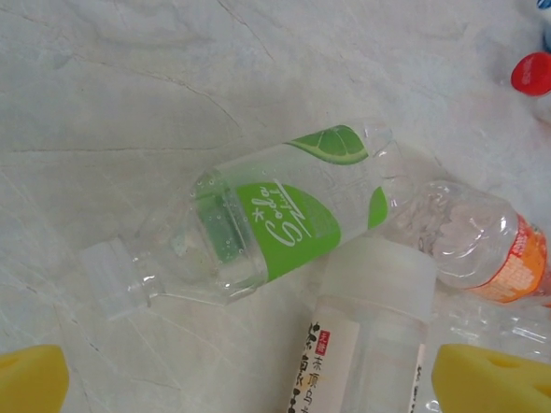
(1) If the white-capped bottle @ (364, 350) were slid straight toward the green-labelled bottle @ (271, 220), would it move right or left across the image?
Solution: Left
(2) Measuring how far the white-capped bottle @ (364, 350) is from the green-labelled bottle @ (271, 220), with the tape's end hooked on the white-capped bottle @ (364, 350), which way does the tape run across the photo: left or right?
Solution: Left
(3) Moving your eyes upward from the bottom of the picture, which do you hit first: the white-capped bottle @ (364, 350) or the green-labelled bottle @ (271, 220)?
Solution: The white-capped bottle
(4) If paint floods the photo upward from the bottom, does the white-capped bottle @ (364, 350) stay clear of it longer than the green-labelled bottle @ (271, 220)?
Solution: No
